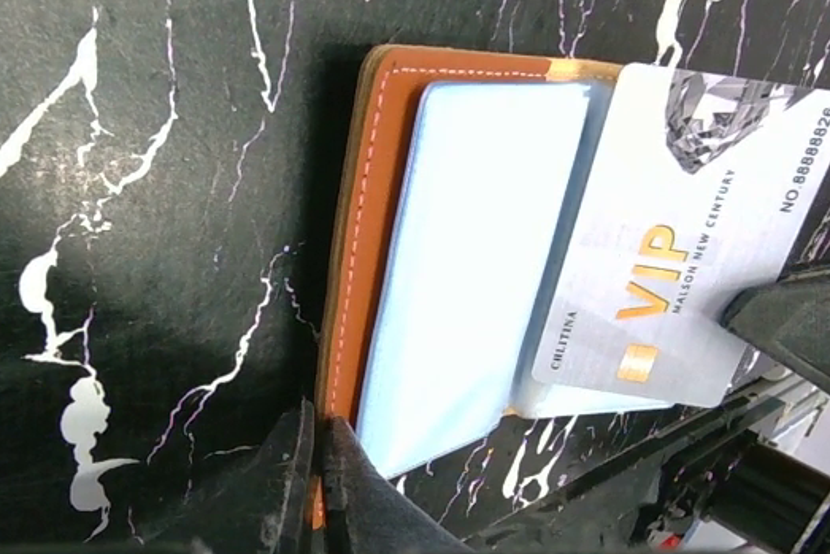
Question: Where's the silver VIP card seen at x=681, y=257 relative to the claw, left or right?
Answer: right

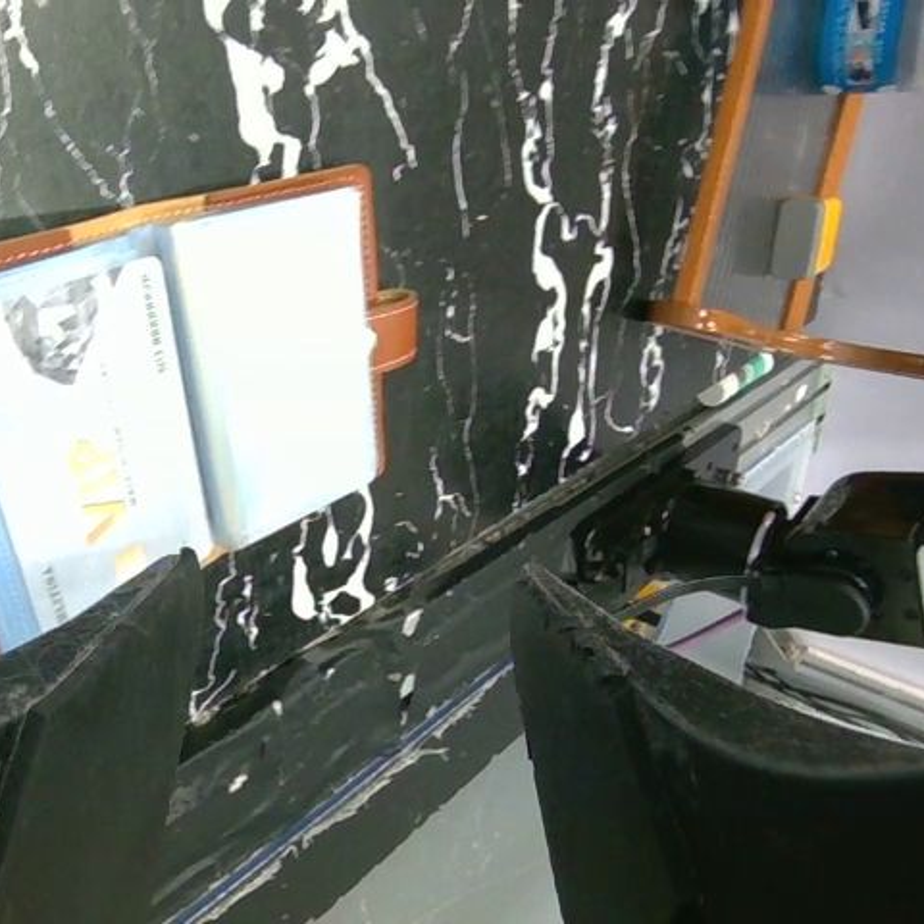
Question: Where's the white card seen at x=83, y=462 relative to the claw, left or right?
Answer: left

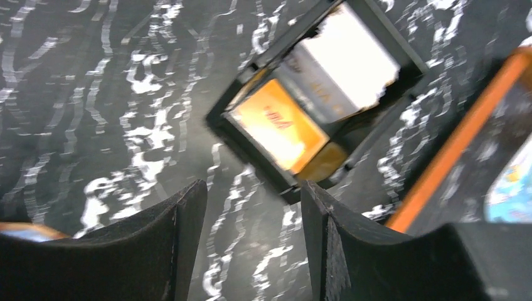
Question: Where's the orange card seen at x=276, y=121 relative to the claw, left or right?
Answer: right

